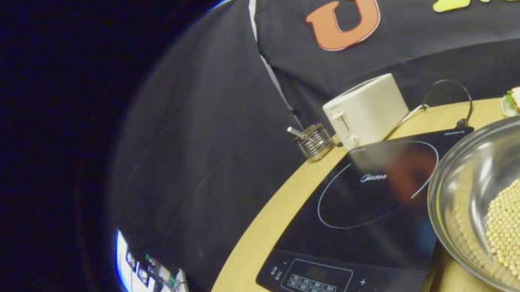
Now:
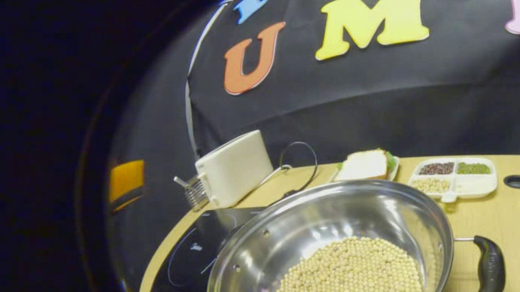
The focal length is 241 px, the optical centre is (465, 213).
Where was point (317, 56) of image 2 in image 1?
[436, 8]
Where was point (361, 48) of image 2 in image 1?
[484, 2]
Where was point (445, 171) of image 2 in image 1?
out of view
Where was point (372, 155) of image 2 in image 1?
out of view
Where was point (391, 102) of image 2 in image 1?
out of view
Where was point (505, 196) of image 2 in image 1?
out of view
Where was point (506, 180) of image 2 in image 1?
out of view
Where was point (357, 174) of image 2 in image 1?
out of view
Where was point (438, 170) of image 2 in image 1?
out of view
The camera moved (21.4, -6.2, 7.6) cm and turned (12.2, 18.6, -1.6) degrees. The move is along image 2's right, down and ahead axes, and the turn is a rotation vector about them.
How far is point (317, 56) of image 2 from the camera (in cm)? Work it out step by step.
Same point in image 1: (436, 8)
Lens distortion: too large to triangulate
Estimated depth ≈ 48.4 cm
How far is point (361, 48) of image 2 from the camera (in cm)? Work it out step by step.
Same point in image 1: (484, 2)
Lens distortion: too large to triangulate
Estimated depth ≈ 49.9 cm
